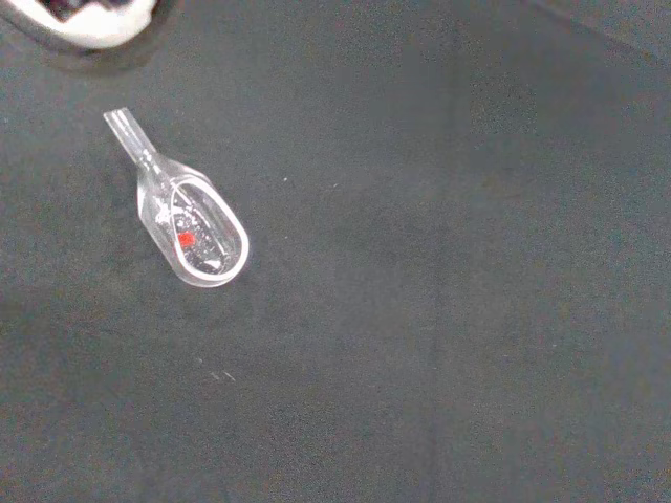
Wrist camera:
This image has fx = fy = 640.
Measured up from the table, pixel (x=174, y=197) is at 0.7 in.
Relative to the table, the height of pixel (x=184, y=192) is 0.9 in.
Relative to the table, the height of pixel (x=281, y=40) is 0.0 in.
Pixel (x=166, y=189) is 0.7 in above the table.
